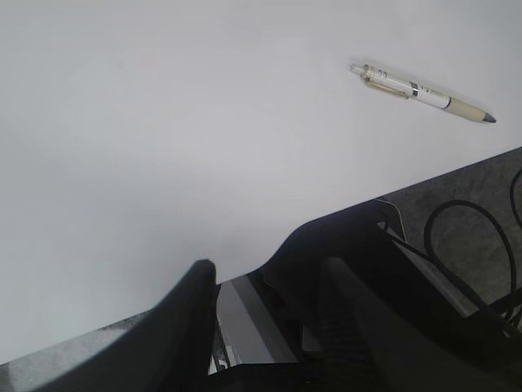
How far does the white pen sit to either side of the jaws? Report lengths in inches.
5.3 inches right

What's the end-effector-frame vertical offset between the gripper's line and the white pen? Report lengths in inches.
0.7 inches up

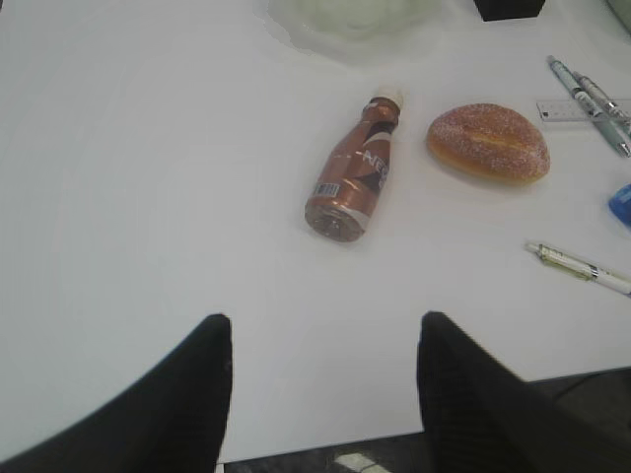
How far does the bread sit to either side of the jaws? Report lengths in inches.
6.0 inches right

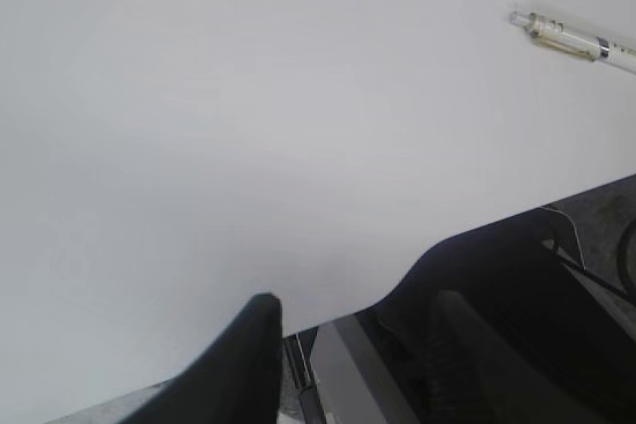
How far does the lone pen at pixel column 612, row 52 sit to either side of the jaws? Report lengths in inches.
6.1 inches right

